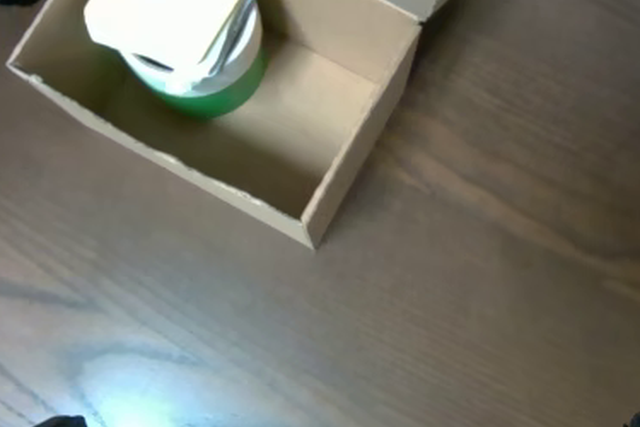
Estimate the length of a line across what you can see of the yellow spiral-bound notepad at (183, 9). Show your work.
Actual size ~ 8.9 cm
Edges: (86, 9), (241, 9)
Apparent size = 241 - 86 = 155 px
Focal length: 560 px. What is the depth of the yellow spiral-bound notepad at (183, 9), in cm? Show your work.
Depth = focal length * actual size / apparent size = 560 * 8.9 / 155 = 32.2 cm
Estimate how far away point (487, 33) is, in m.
0.415
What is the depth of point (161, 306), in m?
0.387
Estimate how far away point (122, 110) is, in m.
0.404
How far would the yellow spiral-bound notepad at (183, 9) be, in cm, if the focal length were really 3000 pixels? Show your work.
Depth = focal length * actual size / apparent size = 3000 * 8.9 / 155 = 172.3 cm
